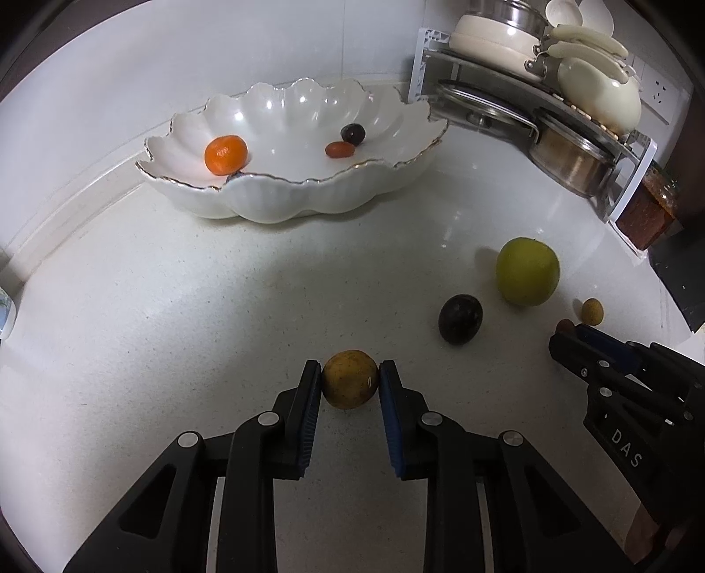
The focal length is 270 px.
Q: Nearer to camera: pixel <239, 176>, or pixel <298, 434>?
A: pixel <239, 176>
B: pixel <298, 434>
A: B
Q: Give me the range from the camera to pixel <491, 271>.
A: 0.124 meters
B: 0.290 meters
C: 0.190 meters
A: C
Q: Could you check which is nearer to the camera, pixel <209, 357> or pixel <303, 283>?
A: pixel <303, 283>
B: pixel <209, 357>
A: B
Q: Depth estimate for pixel <388, 313>, please.
A: 0.285 meters
B: 0.489 meters
C: 0.165 meters
D: 0.096 meters
A: C
Q: Measure the straight-line distance from pixel <120, 291> to pixel <209, 357>.
A: 0.225 meters
B: 0.115 meters
A: B
